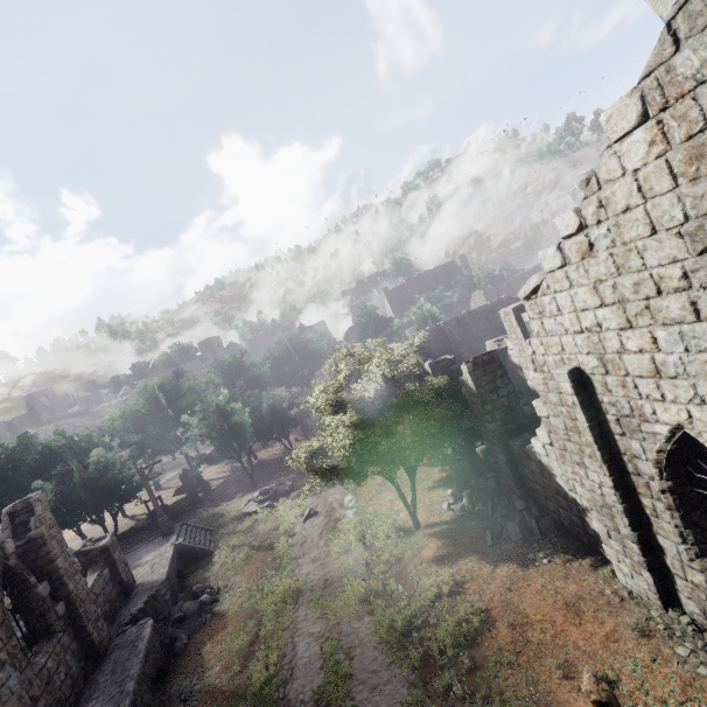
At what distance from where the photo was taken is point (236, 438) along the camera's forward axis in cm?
3246

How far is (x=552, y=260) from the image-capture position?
300 inches

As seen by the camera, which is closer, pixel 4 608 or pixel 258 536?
pixel 4 608

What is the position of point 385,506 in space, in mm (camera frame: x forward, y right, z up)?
(19513, 1633, -7974)

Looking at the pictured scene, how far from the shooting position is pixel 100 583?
16.3 metres

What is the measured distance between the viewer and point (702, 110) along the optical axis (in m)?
4.38

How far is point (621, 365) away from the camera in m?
7.23

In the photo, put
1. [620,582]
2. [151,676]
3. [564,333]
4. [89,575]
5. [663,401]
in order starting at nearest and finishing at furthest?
[663,401] < [564,333] < [620,582] < [151,676] < [89,575]

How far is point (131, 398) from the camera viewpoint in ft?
134

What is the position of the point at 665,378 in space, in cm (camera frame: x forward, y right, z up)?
(644, 529, -43)

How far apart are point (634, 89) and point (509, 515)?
43.2 feet

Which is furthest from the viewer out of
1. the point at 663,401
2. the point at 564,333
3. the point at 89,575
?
the point at 89,575

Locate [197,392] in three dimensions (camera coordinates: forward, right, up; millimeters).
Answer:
(44601, -18798, -4699)

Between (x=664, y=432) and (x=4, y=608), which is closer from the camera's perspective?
(x=664, y=432)

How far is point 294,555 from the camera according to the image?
1830 cm

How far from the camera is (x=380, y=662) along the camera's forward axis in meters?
10.3

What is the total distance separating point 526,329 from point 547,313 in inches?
434

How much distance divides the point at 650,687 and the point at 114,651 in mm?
16546

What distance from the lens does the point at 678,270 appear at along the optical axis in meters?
5.45

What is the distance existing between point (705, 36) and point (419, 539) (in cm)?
1588

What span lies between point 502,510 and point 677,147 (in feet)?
41.6

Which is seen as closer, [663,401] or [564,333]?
[663,401]

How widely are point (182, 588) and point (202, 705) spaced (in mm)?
9386
